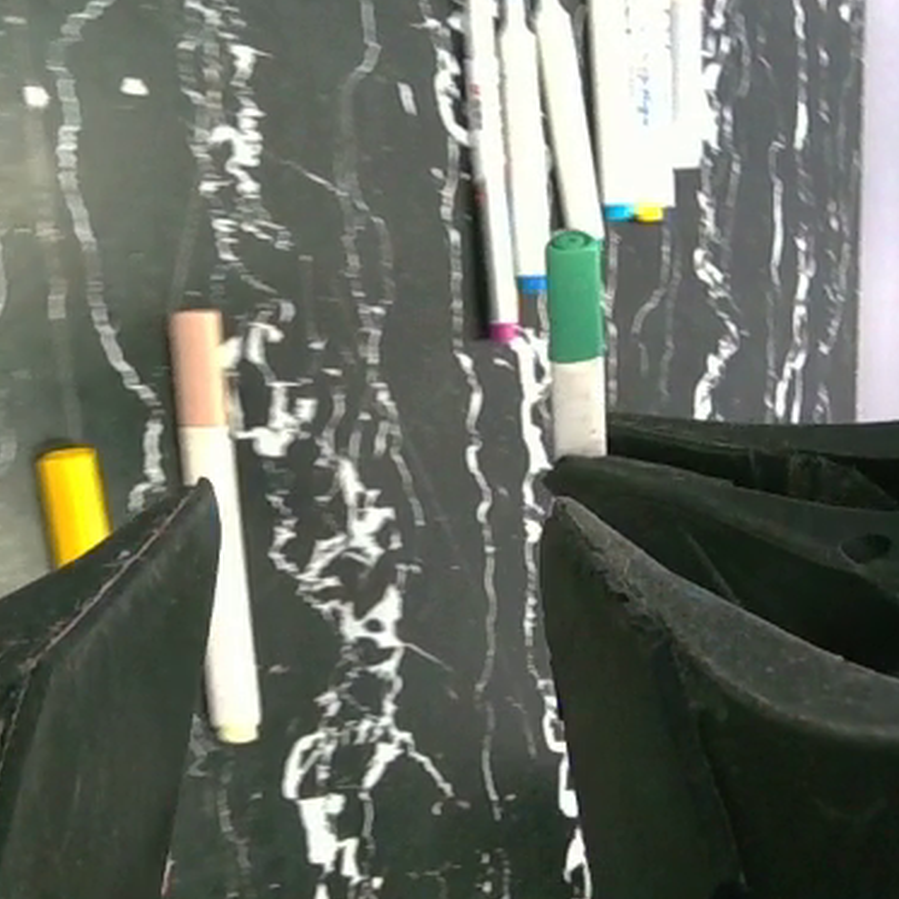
Q: If I wanted my jaws lined up with the white pen at (516, 46), how far would I slide sideways? Report lengths in cm. Use a full sentence.
A: Lining my fingers up with the white pen at (516, 46) takes a sideways move of 4.7cm to the right.
Q: What's the approach distance from the fingertips to the white pen at (516, 46)? Report lengths in cm. Use a full sentence.
A: Moving straight along its axis, the tool tip reaches the level of the white pen at (516, 46) after 22.9cm.
